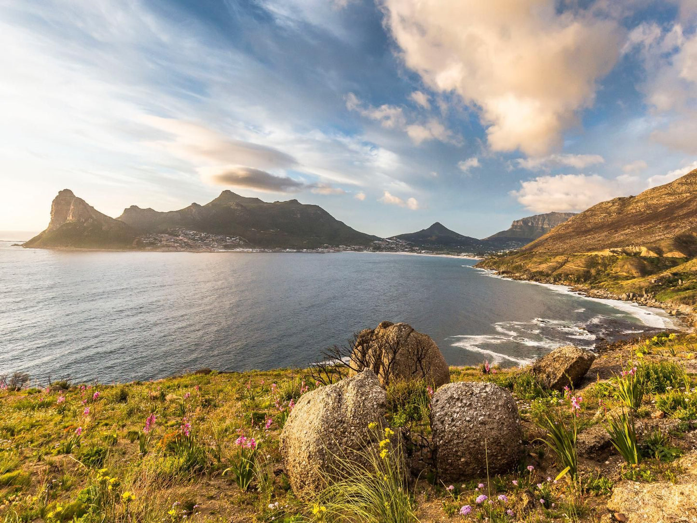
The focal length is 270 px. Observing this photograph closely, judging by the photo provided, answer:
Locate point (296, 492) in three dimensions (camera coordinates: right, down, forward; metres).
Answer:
(-1.26, 5.59, 6.50)

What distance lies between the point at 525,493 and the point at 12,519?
10.6m

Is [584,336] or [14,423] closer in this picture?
[14,423]

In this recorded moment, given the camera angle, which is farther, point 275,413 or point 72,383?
point 72,383

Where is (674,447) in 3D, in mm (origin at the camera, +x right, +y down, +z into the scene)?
(6364, 3625, 5258)

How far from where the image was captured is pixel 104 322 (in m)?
56.2

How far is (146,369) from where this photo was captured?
38.1 meters

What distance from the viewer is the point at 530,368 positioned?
55.7 feet

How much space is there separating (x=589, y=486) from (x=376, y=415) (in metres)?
4.23

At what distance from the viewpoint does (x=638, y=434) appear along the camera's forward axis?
5750 millimetres

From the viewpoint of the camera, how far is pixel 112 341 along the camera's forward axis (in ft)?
154

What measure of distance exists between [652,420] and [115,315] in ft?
266

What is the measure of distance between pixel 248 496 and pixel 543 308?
9023cm

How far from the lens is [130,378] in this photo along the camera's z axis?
3562 cm

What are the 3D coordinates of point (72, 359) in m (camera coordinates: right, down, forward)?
(-41.74, 14.85, 40.69)

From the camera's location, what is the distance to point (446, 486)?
20.7ft

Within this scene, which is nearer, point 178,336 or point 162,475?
point 162,475

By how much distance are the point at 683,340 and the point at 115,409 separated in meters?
45.4

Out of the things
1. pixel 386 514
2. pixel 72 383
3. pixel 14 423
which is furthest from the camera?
pixel 72 383

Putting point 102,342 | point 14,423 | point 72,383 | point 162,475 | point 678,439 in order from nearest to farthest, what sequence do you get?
1. point 678,439
2. point 162,475
3. point 14,423
4. point 72,383
5. point 102,342

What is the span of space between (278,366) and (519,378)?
3399cm

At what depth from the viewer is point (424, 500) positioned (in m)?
5.92

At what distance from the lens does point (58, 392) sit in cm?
1917
